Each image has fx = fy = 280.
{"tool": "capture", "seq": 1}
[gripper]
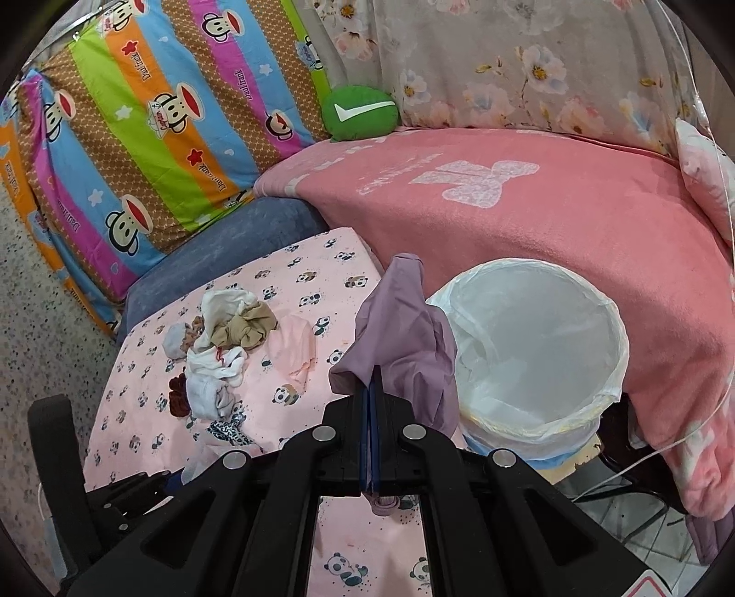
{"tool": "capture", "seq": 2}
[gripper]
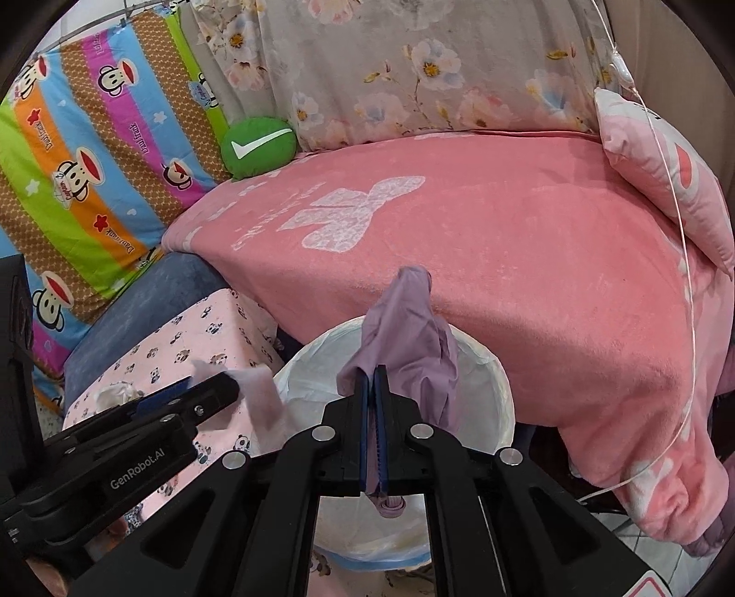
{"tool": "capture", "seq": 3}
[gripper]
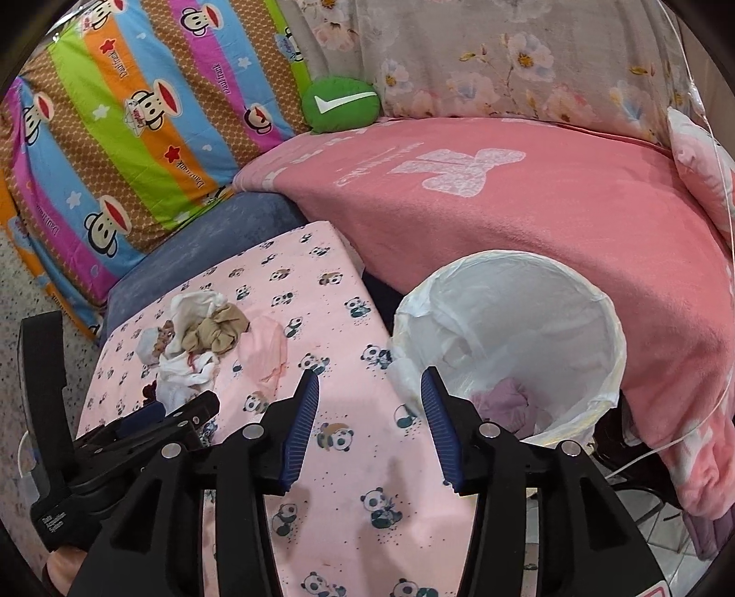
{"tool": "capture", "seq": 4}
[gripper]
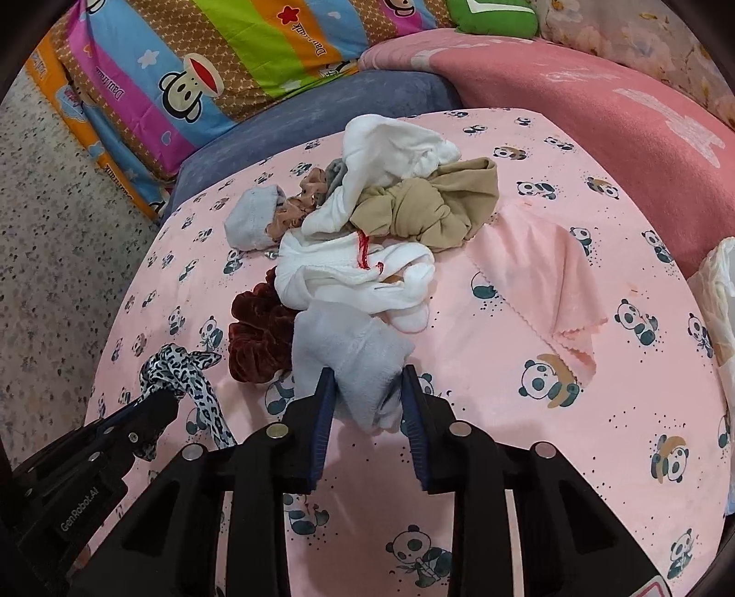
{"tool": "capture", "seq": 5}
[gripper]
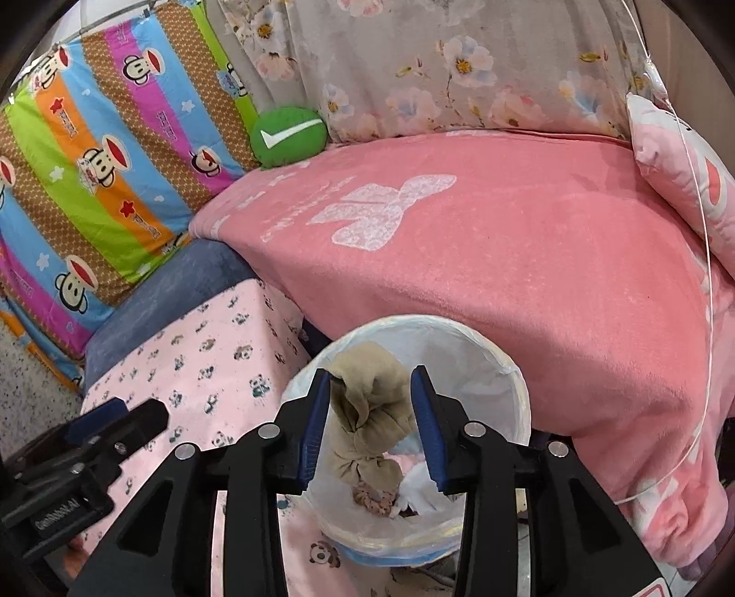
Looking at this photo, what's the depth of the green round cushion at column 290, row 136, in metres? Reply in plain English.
The depth is 1.027 metres.

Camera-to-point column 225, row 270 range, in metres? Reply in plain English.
Its depth is about 0.791 metres.

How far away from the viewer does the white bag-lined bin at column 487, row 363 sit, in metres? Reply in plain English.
0.270 metres or so.

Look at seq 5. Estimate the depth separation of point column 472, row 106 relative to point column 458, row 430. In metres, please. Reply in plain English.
Estimated 0.569 metres.

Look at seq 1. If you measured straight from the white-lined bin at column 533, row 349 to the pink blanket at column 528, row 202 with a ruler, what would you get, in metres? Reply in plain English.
I get 0.244 metres.

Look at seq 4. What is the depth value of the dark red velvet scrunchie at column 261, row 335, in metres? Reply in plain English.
0.169 metres or so.

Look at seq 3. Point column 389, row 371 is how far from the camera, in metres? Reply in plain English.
I'd say 0.254 metres.

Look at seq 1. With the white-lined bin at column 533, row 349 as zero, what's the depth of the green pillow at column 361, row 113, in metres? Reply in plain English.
The gap is 0.644 metres.

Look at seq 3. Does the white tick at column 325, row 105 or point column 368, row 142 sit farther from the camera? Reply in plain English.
The farther one is the white tick at column 325, row 105.

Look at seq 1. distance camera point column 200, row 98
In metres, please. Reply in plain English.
0.688 metres from the camera.

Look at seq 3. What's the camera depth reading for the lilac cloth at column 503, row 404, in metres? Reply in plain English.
Roughly 0.374 metres.

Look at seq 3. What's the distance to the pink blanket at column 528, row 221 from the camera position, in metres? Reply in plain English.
Roughly 0.322 metres.

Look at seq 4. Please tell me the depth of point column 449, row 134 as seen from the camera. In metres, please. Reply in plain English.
Depth: 0.274 metres.

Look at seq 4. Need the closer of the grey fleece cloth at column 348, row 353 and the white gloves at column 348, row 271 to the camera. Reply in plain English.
The grey fleece cloth is closer to the camera.

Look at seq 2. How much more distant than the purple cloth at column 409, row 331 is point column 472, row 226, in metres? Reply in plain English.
Just about 0.213 metres.

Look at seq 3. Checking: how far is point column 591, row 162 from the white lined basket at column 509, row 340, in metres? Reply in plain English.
I get 0.432 metres.

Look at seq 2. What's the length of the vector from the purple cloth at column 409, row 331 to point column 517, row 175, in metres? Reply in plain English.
0.452 metres or so.

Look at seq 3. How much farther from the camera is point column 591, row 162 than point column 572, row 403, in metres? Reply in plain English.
My estimate is 0.105 metres.

